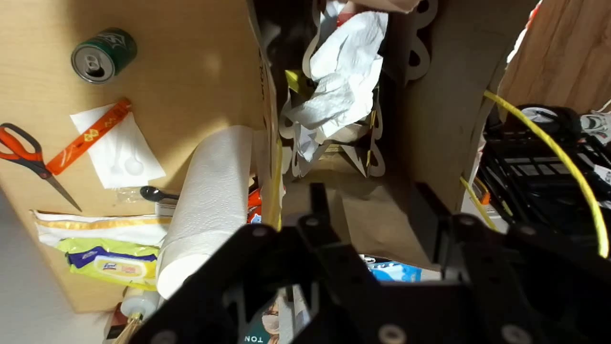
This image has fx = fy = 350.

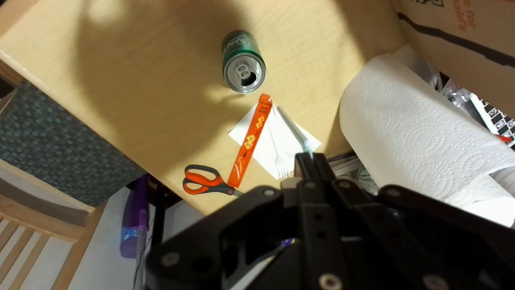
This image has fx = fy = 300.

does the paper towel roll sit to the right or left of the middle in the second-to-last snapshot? Left
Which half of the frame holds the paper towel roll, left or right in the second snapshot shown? Right
